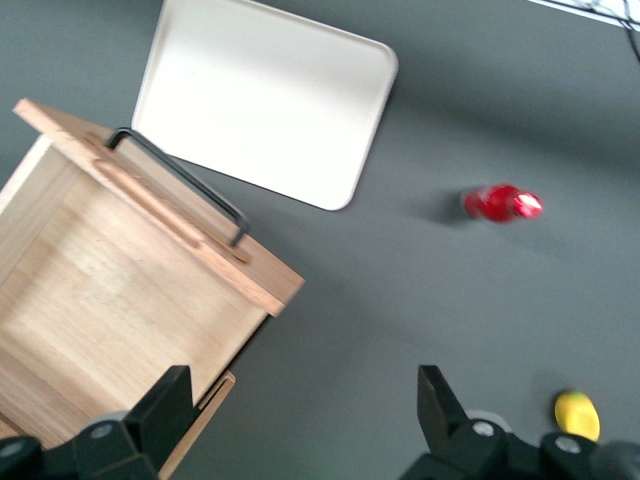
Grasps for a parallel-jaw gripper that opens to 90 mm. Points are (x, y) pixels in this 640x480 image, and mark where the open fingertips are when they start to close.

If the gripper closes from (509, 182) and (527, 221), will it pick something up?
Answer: Yes

